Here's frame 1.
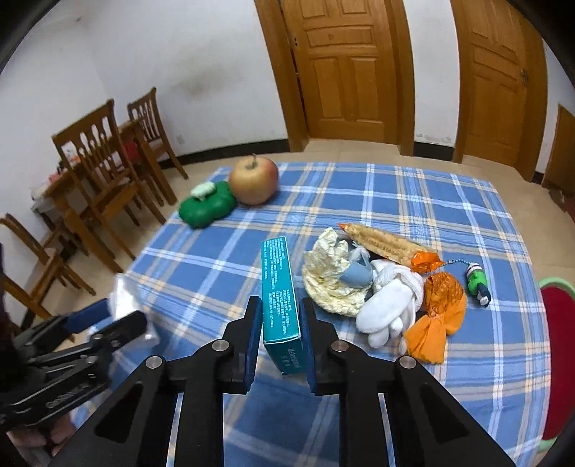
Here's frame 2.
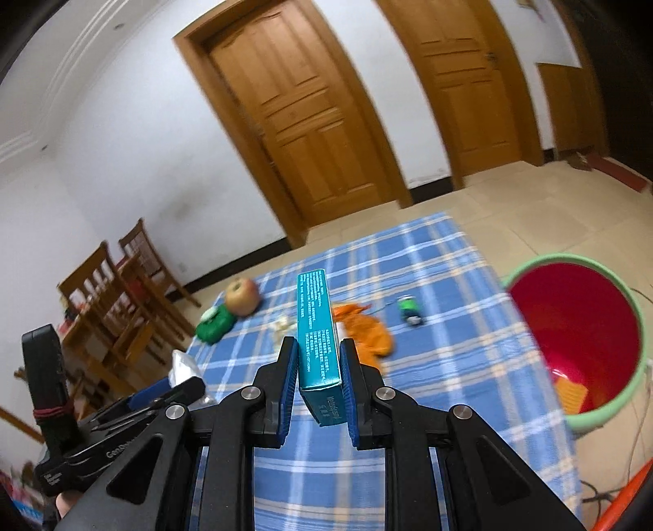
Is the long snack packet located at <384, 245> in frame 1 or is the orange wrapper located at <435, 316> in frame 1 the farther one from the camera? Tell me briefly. The long snack packet is more distant.
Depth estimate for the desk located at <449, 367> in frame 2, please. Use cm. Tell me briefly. The camera is 21.1 cm from the desk located at <449, 367> in frame 2.
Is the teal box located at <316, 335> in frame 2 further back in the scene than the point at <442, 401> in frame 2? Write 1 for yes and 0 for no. 0
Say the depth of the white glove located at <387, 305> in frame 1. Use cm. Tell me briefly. It's about 13.5 cm away.
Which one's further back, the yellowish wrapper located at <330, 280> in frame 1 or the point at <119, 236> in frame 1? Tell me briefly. The point at <119, 236> in frame 1 is the farther one.
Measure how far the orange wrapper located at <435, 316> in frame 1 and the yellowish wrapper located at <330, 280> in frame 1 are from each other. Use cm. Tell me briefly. That's roughly 8.7 cm.
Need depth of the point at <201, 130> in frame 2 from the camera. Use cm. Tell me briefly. Roughly 143.9 cm from the viewpoint.
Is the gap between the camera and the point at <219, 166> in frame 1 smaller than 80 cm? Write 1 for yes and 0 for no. 0
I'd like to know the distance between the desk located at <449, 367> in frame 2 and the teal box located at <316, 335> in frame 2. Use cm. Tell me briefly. Best guess: 16.4 cm.
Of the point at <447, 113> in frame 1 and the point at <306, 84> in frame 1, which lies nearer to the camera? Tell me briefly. It's the point at <447, 113> in frame 1.
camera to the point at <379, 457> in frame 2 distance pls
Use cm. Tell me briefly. About 17.4 cm from the camera.
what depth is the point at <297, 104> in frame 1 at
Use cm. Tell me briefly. I'd say 151.1 cm.
